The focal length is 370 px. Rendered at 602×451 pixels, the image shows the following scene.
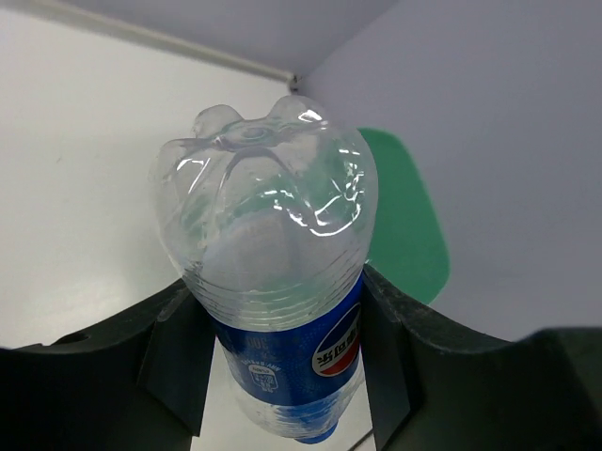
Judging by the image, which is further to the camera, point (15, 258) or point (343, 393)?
point (15, 258)

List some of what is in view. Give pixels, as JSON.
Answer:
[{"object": "bottle", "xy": [268, 216]}]

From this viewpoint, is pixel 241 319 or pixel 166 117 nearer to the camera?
pixel 241 319

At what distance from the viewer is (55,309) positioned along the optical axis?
0.385m

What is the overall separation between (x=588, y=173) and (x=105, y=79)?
26.74 inches

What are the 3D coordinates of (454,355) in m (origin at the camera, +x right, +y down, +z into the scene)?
(0.022, 0.018, 0.053)

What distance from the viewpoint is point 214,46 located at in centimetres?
64.9

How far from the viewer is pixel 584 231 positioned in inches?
19.84

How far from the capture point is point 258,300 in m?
0.101

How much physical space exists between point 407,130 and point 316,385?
2.056 ft

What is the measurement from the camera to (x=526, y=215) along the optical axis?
55.2cm

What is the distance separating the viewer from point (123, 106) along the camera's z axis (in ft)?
1.700

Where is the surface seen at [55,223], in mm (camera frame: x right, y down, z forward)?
(-280, -9, 411)

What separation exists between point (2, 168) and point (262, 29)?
0.454 metres

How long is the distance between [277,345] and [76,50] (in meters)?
0.567

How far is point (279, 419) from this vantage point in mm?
126

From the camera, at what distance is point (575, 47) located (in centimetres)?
49.7

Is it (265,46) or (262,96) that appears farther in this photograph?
(262,96)
